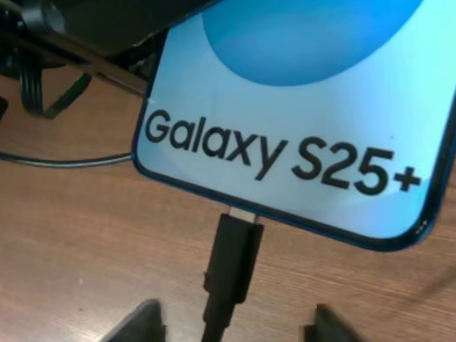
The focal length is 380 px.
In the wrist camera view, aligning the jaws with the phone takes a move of 0.014 m to the right and 0.053 m up.
